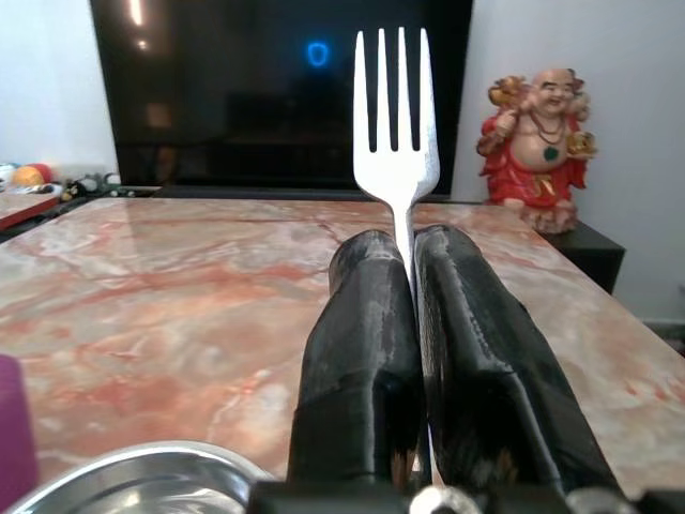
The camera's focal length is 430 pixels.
The Euclidean distance from the silver fork seen at (397, 171) to point (163, 495) measures 21.1 cm.
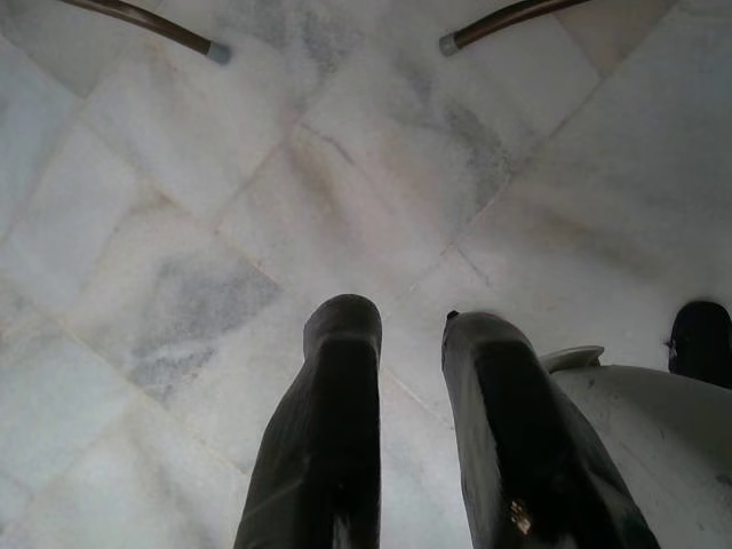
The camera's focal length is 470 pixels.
The Euclidean distance from the pale marble floor seen at (206, 230) to point (348, 34) measures 34.3 cm.
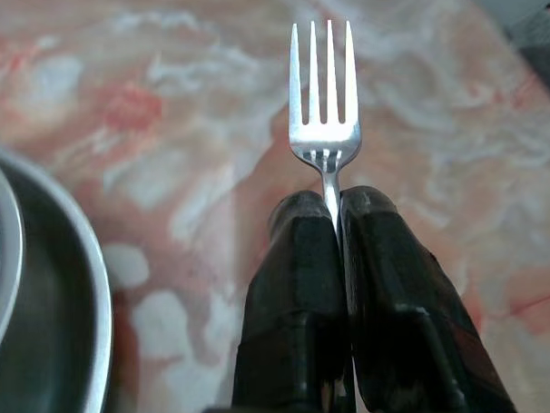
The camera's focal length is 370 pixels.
The Euclidean distance from point (29, 47) to the shiny steel fork seen at (325, 136) measures 21.9 cm.
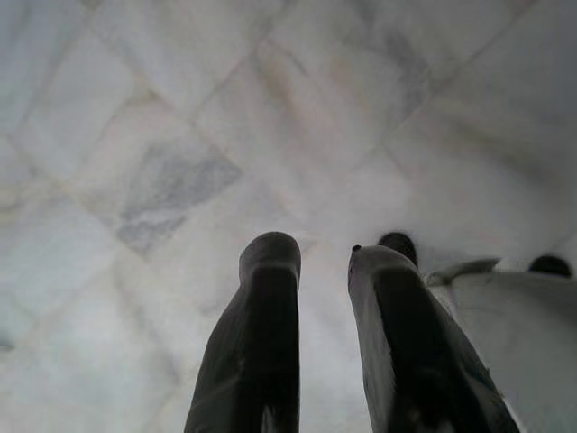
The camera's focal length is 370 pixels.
The Euclidean distance from point (300, 66) to the pale marble floor seen at (162, 135) measures 27.8 cm.
